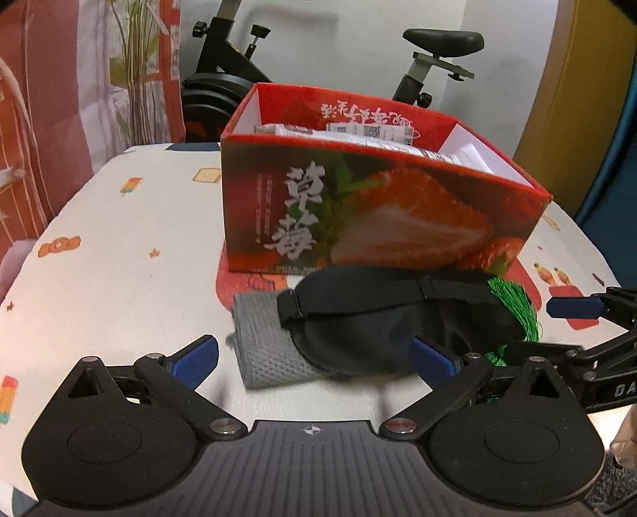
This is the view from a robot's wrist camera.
Query: What's the depth of point (434,288) in this frame in centimetres? Number only.
Result: 22.7
Query: Which is closest to the camera between point (409,26) and point (442,323)?
Result: point (442,323)
Query: distance from camera to point (123,149) in centimetres? Number only.
Result: 44.0
Query: closer to camera: point (392,36) or point (218,341)?
Result: point (218,341)
Query: Is point (501,266) in excess of 10 cm from the lens? (Y/N)
Result: Y
Query: Please give distance of point (409,26) from point (434,288). [centimetres] Number only.
Result: 110.8
Query: Measure how far point (392,36) and point (442,323) are from each other. [centimetres] Number only.
Result: 110.7
